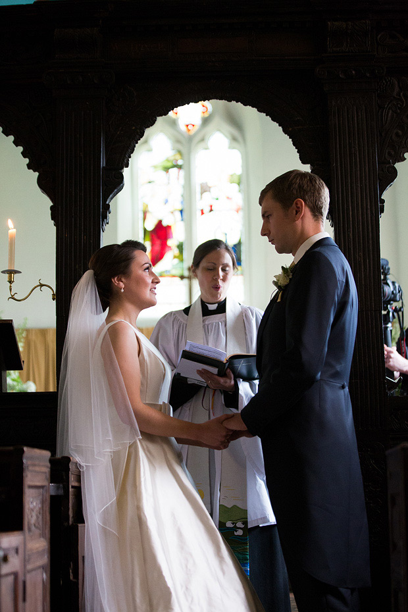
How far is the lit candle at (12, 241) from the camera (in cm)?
452.7
